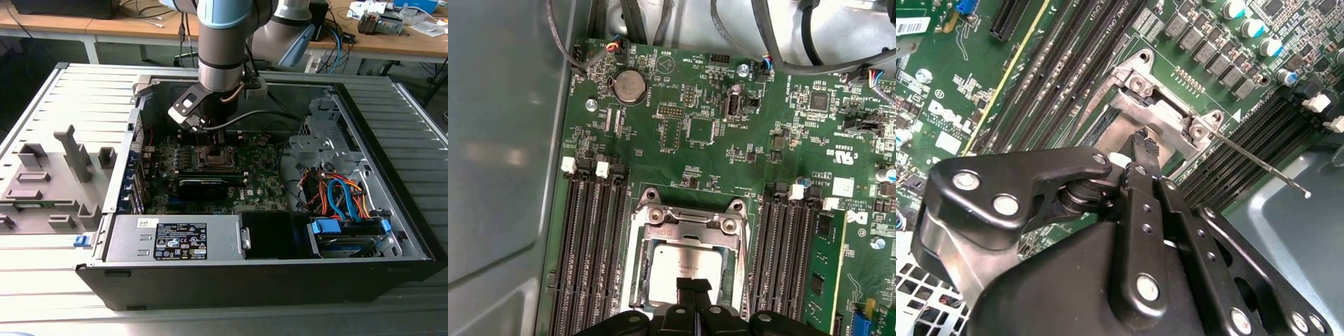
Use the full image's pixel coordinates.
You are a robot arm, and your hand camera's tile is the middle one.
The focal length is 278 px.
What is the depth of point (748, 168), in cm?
17.8
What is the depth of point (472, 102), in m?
0.103
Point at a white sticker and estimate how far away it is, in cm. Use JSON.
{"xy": [842, 186], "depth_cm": 17.7}
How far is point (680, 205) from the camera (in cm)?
17.8
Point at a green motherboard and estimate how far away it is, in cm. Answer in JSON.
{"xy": [678, 169], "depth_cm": 17.9}
